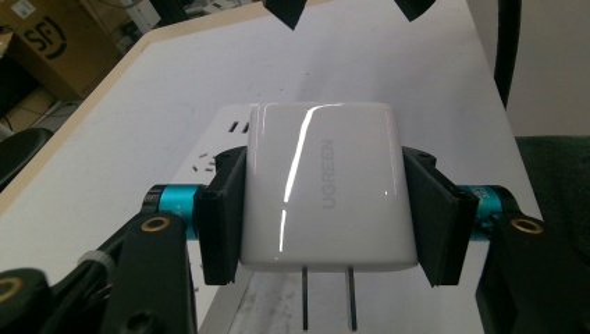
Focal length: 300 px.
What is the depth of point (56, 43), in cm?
212.7
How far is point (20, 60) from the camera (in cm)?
210.2
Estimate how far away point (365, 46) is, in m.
0.33
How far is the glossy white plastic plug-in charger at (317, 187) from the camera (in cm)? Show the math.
Actual size ≈ 4.8 cm
Endpoints: (246, 187), (405, 187)
Size in pixels = 405 − 246 = 159 px
Distance from the camera = focal length × actual size / size in pixels = 300 × 4.8 / 159 = 9.1 cm
